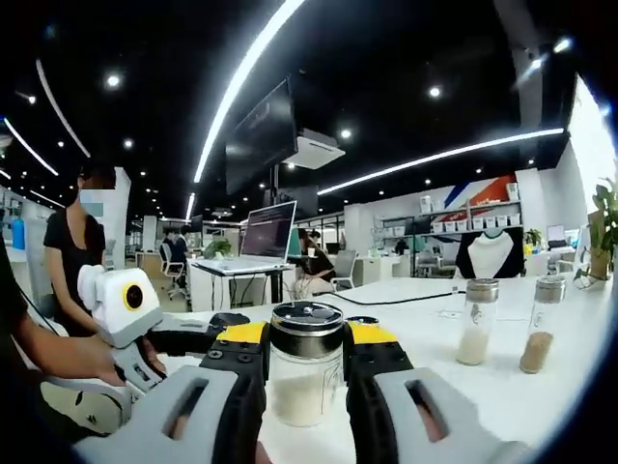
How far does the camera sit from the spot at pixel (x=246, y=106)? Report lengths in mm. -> Approximately 2563 millimeters
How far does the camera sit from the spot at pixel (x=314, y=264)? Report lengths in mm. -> Approximately 2322 millimeters
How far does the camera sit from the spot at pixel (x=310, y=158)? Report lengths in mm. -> Approximately 3368 millimeters
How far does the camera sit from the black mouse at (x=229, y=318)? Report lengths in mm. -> Approximately 383 millimeters
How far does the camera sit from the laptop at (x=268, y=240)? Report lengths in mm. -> Approximately 811 millimeters
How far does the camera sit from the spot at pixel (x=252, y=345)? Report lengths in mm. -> Approximately 78 millimeters
